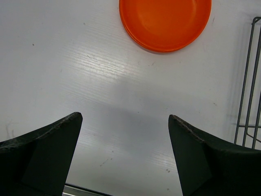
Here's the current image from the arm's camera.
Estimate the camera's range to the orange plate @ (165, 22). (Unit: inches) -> The depth is 11.0 in.
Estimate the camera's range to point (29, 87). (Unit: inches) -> The depth is 11.2 in.
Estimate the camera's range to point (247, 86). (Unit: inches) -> The depth is 12.0 in.
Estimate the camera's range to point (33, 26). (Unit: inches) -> The depth is 10.8 in.
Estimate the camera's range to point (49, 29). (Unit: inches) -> The depth is 10.9 in.
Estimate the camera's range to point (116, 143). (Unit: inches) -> The depth is 12.0 in.
